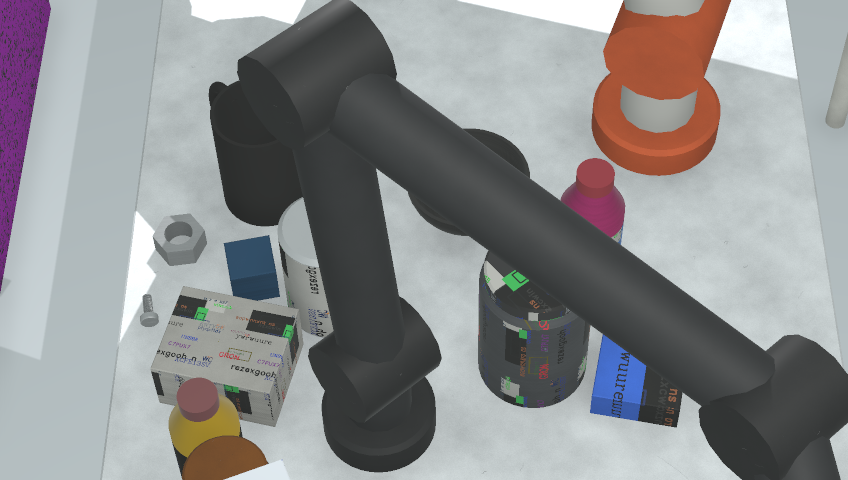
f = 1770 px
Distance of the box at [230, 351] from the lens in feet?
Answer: Approximately 4.6 feet
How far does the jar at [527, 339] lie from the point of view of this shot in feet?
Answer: Approximately 4.4 feet
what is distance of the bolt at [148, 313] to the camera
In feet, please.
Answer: Approximately 4.8 feet
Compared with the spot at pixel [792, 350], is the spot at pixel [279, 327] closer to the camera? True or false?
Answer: False
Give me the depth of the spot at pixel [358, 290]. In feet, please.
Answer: Approximately 4.0 feet
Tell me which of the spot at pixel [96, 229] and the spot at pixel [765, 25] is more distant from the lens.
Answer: The spot at pixel [96, 229]
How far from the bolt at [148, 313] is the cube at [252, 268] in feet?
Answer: Approximately 0.3 feet
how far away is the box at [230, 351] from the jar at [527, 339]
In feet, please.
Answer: Approximately 0.8 feet
